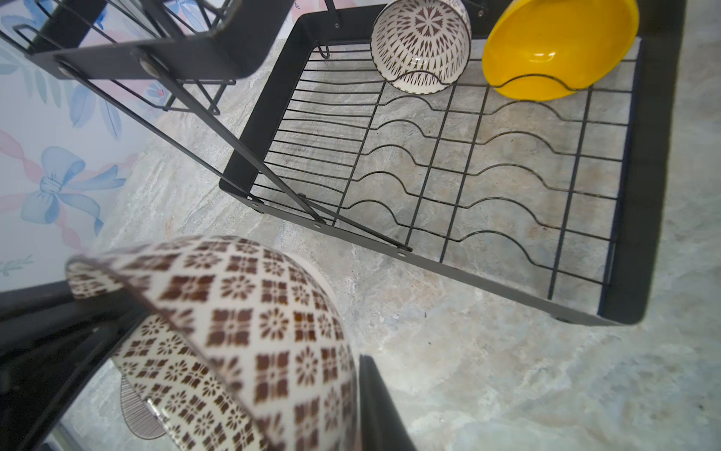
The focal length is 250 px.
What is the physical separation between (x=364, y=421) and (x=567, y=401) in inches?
9.65

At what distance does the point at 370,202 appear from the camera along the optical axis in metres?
0.318

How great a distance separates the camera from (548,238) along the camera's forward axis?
0.789 ft

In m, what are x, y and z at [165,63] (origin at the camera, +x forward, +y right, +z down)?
(0.102, -0.071, -0.062)

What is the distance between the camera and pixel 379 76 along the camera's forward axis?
37.1 centimetres

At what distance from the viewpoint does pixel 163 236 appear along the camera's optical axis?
44.4 cm

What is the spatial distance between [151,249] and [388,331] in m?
0.251

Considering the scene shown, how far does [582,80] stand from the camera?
0.813ft

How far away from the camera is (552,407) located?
0.686 ft

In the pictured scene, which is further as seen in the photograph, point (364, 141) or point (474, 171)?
point (364, 141)

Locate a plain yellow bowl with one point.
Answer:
(558,46)

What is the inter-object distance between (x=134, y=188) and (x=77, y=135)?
155 millimetres

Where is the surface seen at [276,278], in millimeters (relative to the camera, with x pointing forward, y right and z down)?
(73, -18, 14)

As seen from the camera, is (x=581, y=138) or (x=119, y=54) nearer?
(x=119, y=54)

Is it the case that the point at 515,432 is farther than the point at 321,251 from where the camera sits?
No

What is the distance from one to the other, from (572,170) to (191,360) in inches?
13.54

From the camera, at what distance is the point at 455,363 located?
0.793ft

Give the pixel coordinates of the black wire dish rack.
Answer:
(644, 195)

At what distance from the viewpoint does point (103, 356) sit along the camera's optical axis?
0.330 feet
